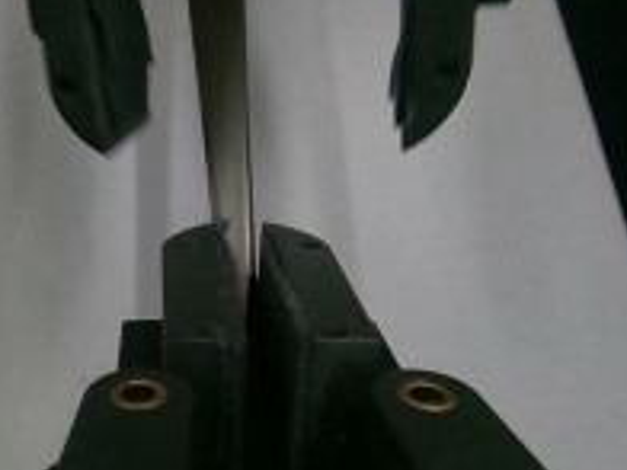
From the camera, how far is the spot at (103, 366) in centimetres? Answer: 15.9
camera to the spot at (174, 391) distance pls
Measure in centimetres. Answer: 6.8
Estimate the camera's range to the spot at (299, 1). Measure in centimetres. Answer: 20.2
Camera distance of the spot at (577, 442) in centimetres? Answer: 16.1
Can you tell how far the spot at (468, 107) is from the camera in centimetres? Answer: 19.1
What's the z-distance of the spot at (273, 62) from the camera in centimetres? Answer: 19.4
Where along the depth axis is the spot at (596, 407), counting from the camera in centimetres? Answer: 16.4
